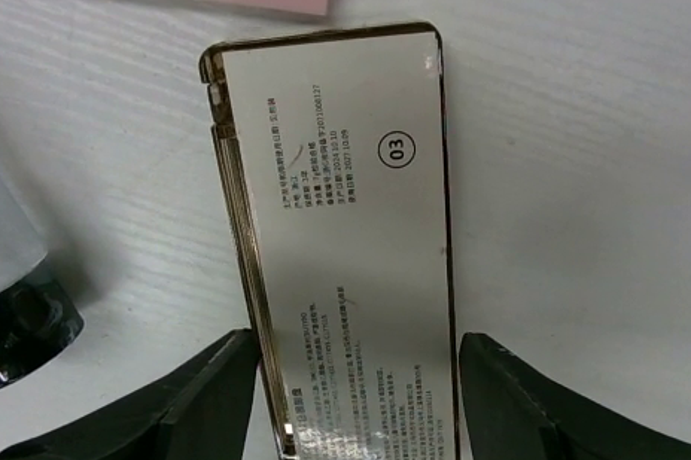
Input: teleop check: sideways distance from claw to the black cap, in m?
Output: 0.080 metres to the left
